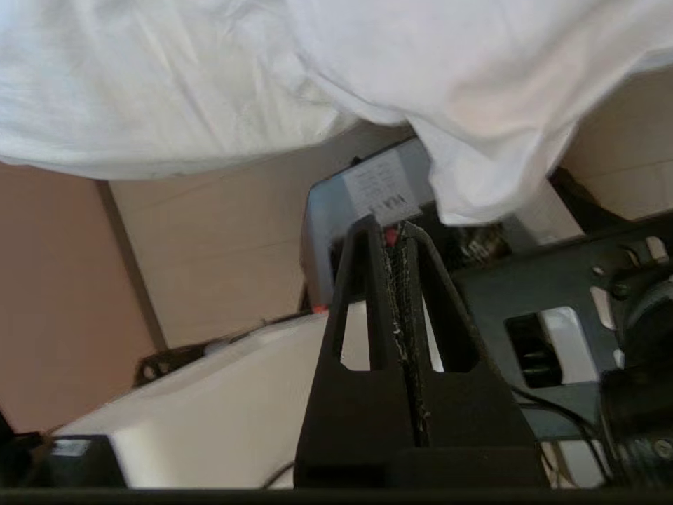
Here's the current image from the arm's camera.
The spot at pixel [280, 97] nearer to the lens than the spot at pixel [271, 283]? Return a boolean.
true
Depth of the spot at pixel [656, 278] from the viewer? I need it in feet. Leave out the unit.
1.2
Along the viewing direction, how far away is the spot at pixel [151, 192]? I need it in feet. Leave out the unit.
4.5
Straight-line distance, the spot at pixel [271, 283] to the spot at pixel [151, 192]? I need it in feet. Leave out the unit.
1.6
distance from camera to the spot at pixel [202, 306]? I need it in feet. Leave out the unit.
4.8
